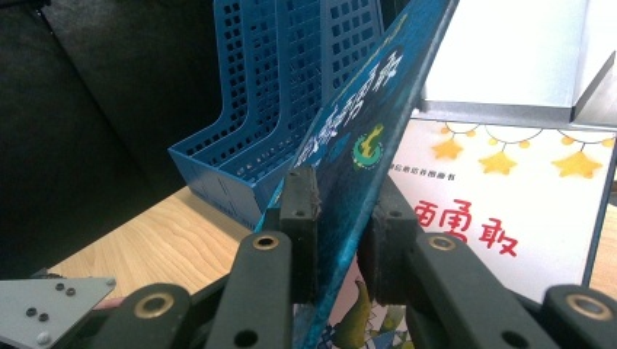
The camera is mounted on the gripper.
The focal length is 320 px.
[request] Give me the range from the camera to the point at [56, 221]. Answer in a sentence.
[reply] The distance from the camera to the point at [56, 221] comes out to 101.9 cm.
[request] Give me the range from the camera to the rack at [291, 93]. Answer in a sentence.
[reply] The distance from the camera to the rack at [291, 93] comes out to 42.8 cm.
[request] Give me the range from the camera to the point at [325, 51]. Answer in a sentence.
[reply] The distance from the camera to the point at [325, 51] comes out to 35.0 cm.
